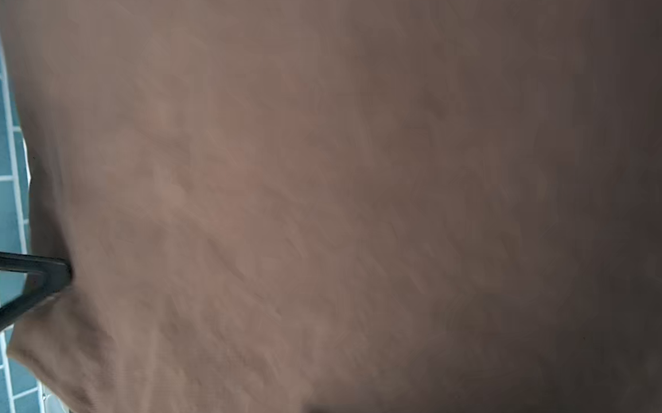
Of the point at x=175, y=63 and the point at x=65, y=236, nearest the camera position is the point at x=175, y=63.
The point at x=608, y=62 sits 0.059m from the camera.
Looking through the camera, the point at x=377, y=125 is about 0.072m away.
